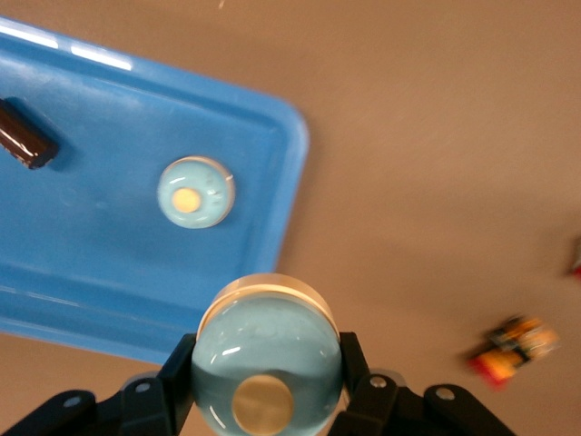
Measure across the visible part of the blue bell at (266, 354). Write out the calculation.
True size ≈ 5.5 cm
Opposite edges: (192, 354), (340, 354)
Apparent size = 340 - 192 = 148 px
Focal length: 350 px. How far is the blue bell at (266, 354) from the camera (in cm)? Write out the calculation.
Depth = focal length · true size / apparent size = 350 · 5.5 / 148 = 13.0 cm
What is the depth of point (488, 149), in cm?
32.9
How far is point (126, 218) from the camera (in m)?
0.33
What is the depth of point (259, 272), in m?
0.32
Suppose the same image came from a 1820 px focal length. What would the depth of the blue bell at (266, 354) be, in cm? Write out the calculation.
Depth = focal length · true size / apparent size = 1820 · 5.5 / 148 = 67.6 cm
